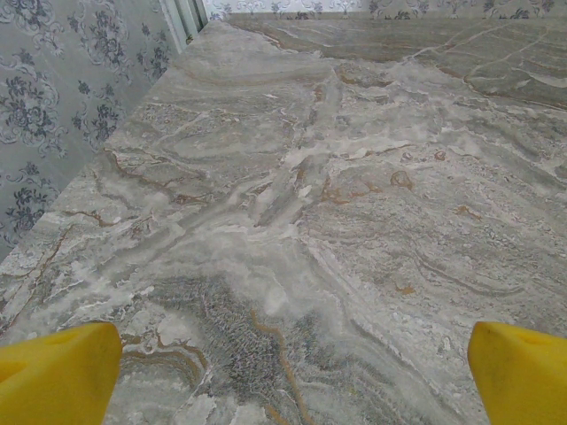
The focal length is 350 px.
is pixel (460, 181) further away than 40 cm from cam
no
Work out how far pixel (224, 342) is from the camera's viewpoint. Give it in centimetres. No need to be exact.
Looks like 17 cm.
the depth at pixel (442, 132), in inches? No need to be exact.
It's 9 in away.
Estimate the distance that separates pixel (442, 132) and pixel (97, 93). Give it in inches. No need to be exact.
13 in
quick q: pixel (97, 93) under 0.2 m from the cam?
no
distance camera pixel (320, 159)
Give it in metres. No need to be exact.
That's 0.24 m.
